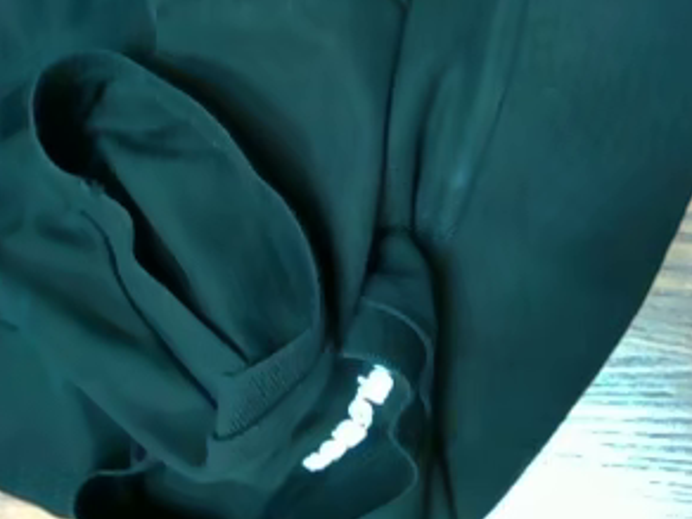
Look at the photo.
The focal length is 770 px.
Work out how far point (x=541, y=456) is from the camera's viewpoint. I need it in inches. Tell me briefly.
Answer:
From the lens, point (x=541, y=456) is about 9.4 inches away.
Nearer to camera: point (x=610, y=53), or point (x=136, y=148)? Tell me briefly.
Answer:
Between point (x=610, y=53) and point (x=136, y=148), the lens is nearest to point (x=610, y=53).
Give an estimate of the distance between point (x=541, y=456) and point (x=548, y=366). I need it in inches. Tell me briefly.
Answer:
As the crow flies, point (x=541, y=456) to point (x=548, y=366) is 1.4 inches.
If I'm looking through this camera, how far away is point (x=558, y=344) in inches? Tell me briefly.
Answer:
Point (x=558, y=344) is at a depth of 8.6 inches.
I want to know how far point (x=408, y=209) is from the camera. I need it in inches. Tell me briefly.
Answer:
Point (x=408, y=209) lies at roughly 8.3 inches from the camera.
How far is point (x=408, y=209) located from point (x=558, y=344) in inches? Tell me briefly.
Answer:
Measured point to point, point (x=408, y=209) and point (x=558, y=344) are 2.3 inches apart.
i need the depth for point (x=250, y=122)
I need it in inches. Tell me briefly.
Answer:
The camera sees point (x=250, y=122) at a depth of 8.3 inches.
